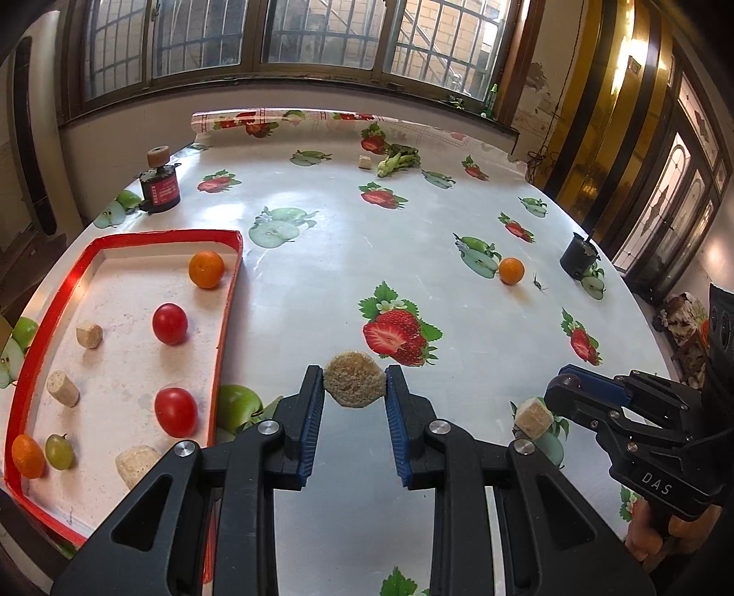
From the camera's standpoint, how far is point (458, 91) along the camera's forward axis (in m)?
1.146

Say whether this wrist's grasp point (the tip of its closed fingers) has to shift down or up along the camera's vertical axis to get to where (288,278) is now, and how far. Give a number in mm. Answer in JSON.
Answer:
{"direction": "up", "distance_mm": 57}

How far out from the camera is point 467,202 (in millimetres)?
484

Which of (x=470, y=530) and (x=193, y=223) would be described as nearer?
(x=470, y=530)

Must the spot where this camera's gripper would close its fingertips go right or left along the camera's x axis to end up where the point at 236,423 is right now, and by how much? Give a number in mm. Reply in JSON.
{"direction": "left", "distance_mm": 81}

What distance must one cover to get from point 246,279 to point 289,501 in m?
0.203

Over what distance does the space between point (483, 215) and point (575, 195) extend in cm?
115.0

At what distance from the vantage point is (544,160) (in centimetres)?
117.4

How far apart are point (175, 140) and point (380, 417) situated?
164.8cm

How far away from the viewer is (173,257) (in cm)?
26.5

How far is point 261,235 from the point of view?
31.6 cm

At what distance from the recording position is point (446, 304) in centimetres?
28.5

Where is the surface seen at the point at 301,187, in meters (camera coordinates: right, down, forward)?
(-0.081, -0.178, 0.414)

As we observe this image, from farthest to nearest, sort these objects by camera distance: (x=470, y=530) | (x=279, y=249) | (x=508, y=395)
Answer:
(x=279, y=249)
(x=508, y=395)
(x=470, y=530)

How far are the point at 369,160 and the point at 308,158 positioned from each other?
124mm

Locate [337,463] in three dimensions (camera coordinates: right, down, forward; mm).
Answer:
(-10, 109, 167)

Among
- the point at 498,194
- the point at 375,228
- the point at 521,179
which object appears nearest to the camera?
the point at 375,228

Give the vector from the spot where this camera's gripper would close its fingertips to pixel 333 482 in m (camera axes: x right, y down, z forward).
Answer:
(-0.012, 0.084, 0.027)

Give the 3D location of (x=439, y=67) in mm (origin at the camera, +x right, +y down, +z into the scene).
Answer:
(469, -1261, 1082)

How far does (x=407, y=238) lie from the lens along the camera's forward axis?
1.169ft

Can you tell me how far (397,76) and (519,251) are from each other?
1.206 metres

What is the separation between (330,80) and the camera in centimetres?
100.1

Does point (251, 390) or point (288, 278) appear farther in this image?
point (288, 278)

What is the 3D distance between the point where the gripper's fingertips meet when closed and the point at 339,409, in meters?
0.079

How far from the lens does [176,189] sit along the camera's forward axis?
33.6 cm

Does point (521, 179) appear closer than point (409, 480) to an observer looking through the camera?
No

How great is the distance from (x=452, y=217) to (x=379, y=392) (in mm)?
388
